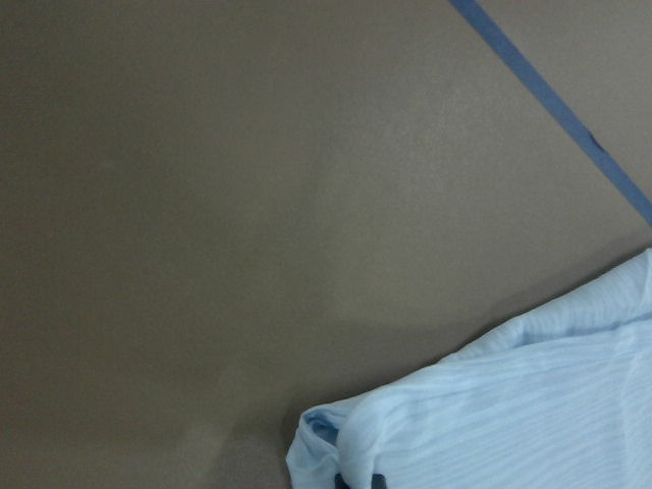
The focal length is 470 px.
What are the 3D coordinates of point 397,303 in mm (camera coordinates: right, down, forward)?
(28, 22, 185)

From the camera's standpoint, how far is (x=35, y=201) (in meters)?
0.137

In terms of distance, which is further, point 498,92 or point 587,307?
point 587,307

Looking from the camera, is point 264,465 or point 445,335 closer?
point 264,465

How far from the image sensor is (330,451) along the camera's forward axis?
0.164 metres

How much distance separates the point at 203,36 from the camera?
0.155 meters

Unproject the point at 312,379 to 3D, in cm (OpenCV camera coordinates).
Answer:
(-0.5, 4.8, 17.1)

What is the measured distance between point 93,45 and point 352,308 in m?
0.121

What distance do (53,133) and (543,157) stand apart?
194 millimetres

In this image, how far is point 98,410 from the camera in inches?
5.67

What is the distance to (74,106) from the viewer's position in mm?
141

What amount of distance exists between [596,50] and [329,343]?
0.191 metres

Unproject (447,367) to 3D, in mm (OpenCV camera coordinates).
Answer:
(49, 49, 192)

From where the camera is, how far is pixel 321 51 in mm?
172

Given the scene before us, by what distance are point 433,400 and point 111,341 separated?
12.1 cm

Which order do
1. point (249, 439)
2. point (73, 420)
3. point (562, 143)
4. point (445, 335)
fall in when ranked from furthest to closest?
1. point (562, 143)
2. point (445, 335)
3. point (249, 439)
4. point (73, 420)

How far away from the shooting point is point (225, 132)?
0.521 ft

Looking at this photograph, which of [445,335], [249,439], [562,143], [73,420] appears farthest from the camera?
[562,143]

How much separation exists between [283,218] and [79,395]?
0.277 ft

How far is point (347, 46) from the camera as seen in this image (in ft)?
0.579

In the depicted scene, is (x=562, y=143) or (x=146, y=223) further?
(x=562, y=143)

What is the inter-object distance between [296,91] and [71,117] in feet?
0.239

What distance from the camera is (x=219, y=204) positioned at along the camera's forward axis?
0.519 feet
